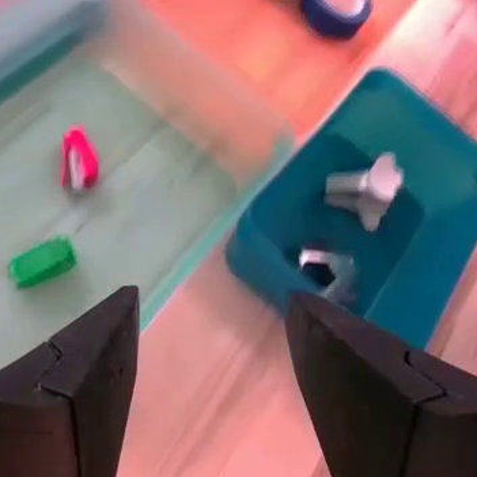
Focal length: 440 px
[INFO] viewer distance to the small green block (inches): 10.1
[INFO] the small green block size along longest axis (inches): 1.6
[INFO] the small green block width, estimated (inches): 0.8
